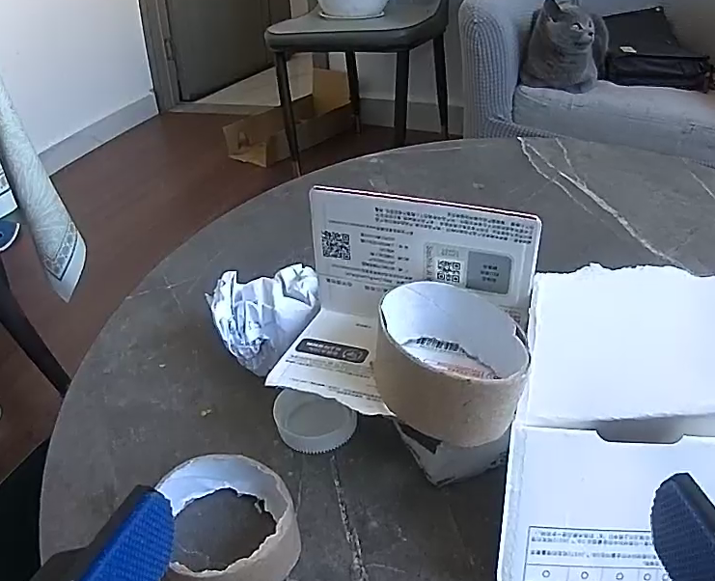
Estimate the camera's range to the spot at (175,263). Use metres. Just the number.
0.328

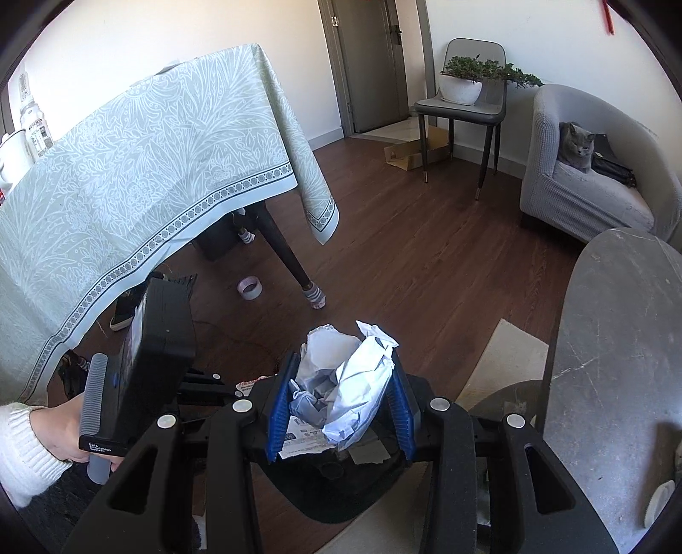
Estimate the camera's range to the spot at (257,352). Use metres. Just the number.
0.744

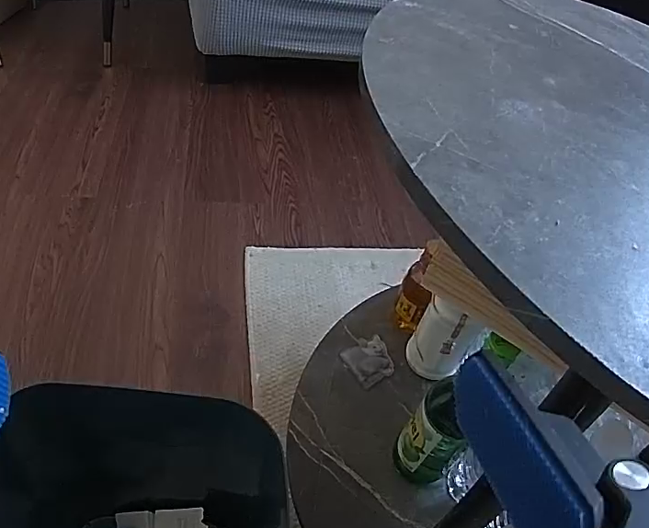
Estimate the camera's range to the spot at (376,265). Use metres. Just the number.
0.921

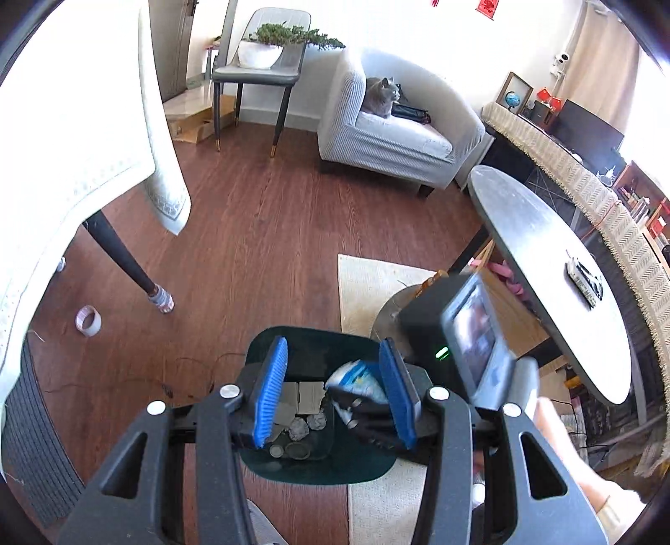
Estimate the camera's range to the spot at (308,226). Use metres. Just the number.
0.928

